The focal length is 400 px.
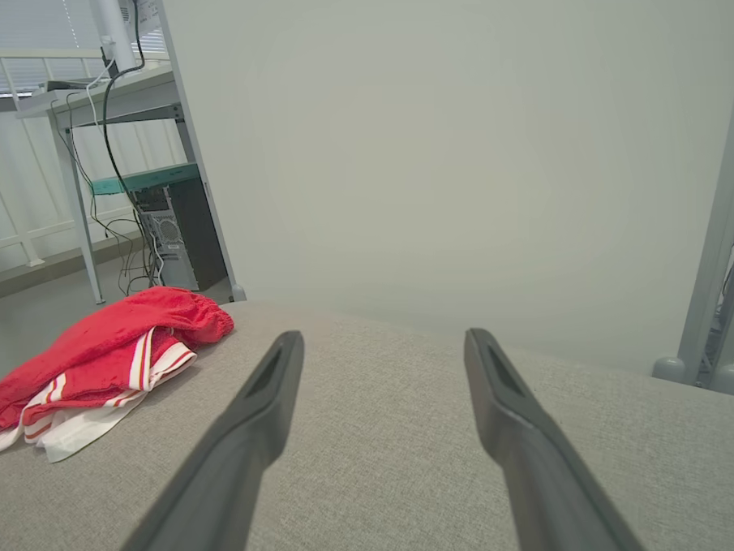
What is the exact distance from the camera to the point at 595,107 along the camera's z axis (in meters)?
0.525

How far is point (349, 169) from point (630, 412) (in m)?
0.614

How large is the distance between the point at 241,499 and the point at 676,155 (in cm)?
61.9

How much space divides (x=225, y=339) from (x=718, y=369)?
68.4cm

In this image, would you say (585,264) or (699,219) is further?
(585,264)

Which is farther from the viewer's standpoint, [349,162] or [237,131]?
[237,131]

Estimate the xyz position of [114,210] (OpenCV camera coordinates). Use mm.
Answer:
(-1355, -347, 2197)

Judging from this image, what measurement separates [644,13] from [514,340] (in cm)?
48.1

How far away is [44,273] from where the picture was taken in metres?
2.020

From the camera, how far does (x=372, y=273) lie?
0.824 metres

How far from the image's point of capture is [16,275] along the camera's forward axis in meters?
1.909

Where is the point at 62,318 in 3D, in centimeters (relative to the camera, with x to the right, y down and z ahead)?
(-119.2, 16.9, 156.8)

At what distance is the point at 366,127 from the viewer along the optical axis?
72.1cm

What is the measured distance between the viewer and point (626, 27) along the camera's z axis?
1.581 ft

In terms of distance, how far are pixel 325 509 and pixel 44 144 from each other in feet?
8.207

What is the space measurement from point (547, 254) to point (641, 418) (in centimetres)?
37.1

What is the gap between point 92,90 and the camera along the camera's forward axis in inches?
42.71

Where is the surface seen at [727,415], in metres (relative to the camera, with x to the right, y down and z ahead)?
(0.268, 0.103, 0.274)

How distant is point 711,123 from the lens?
1.519 ft

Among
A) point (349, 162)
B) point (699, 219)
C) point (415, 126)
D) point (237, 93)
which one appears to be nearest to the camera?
point (699, 219)

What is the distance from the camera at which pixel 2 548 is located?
0.252 meters

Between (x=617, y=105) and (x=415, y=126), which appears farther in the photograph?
(x=415, y=126)

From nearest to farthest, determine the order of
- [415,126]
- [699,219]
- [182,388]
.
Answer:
[182,388] < [699,219] < [415,126]
